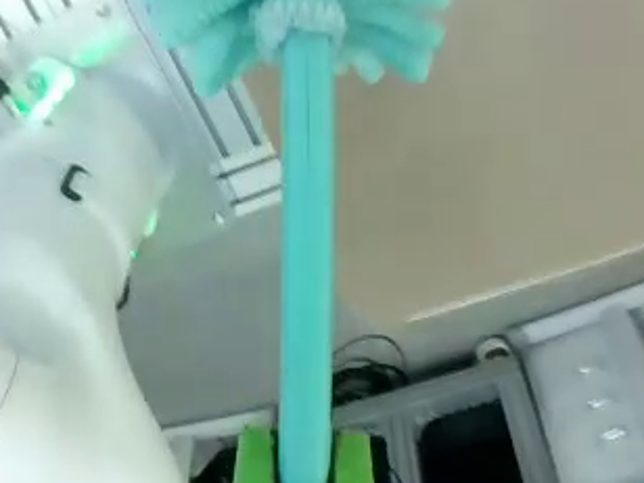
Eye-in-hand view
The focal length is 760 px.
From where the picture was taken, the spot at pixel (622, 88) is about 17.8 inches away.
distance from the spot at pixel (542, 132) to the spot at pixel (438, 113) is roughly 2.7 inches
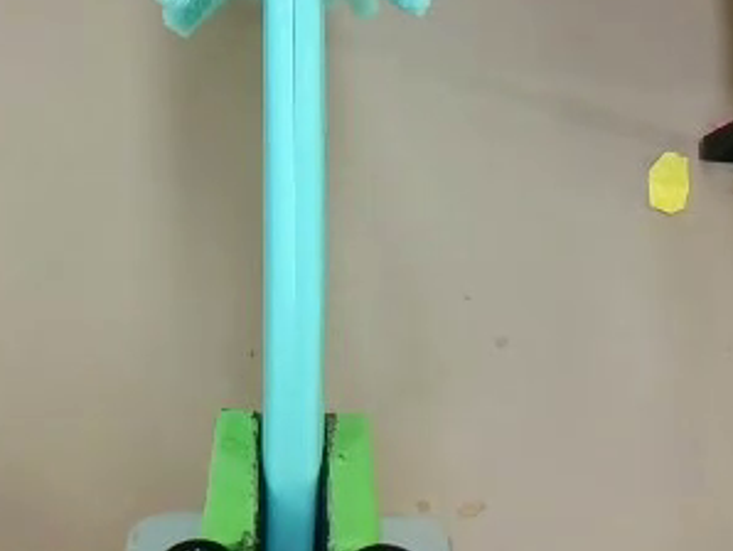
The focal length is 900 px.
From where the picture was taken, the spot at pixel (512, 498) is about 15.1 inches away.
distance from the spot at pixel (512, 498) to the spot at pixel (178, 131) is roughly 8.8 inches
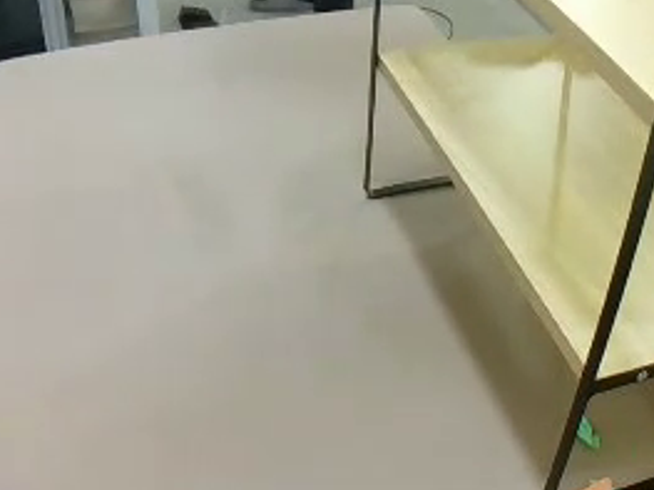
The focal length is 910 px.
From where the picture was taken, the spot at pixel (411, 237) is about 32.3 inches away.
distance from the spot at pixel (53, 63) to the spot at pixel (93, 292) is roughly 19.4 inches
